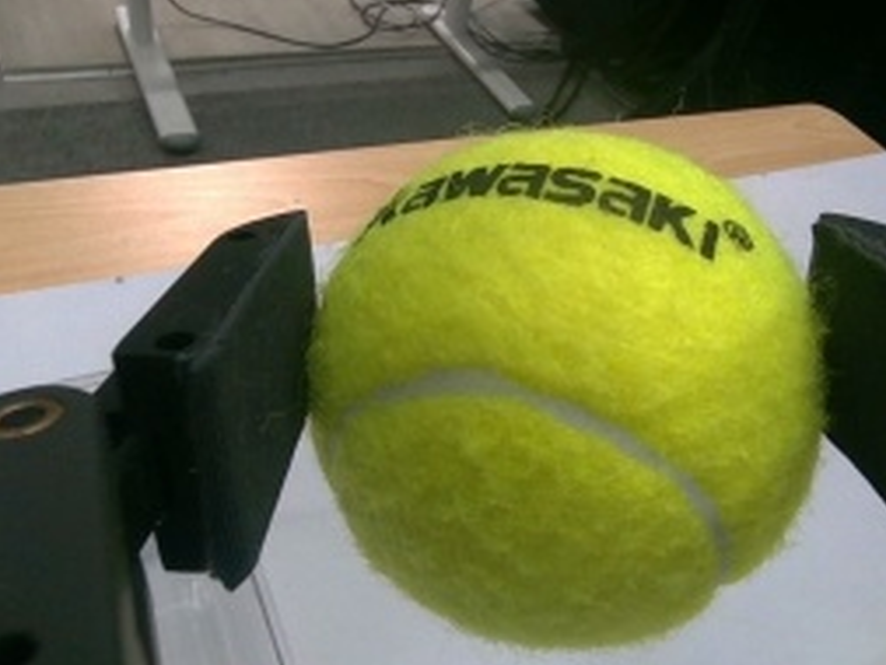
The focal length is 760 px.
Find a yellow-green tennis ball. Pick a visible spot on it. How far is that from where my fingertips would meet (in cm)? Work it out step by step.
Where the fingertips would meet: pixel (544, 300), depth ≈ 10.8 cm
Yellow-green tennis ball: pixel (565, 348), depth ≈ 6.6 cm
Forward = object depth − fingertip depth = 6.6 − 10.8 = -4.2 cm
Right of the fingertips ≈ 0.0 cm
Down from the fingertips ≈ 0.6 cm
Total distance = √(forward² + right² + down²) = √((-4.2)² + 0.0² + 0.6²) = 4.2 cm
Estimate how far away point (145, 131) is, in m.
1.51
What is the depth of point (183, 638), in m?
0.23
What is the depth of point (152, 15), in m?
1.82
